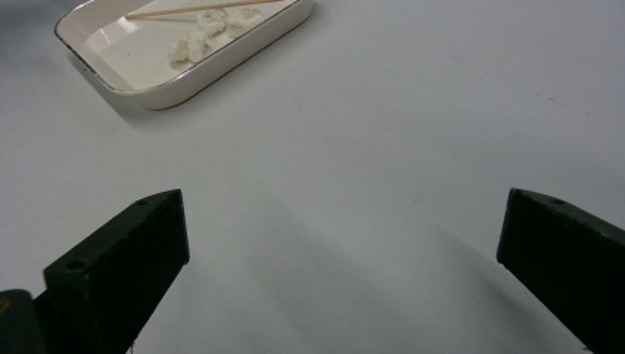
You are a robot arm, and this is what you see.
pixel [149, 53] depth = 21.3 cm
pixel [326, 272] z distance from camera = 11.2 cm
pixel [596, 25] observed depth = 16.9 cm
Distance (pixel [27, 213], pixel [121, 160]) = 4.7 cm
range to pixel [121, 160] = 16.0 cm
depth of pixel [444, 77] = 16.1 cm
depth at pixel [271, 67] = 18.8 cm
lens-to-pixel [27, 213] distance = 14.9 cm
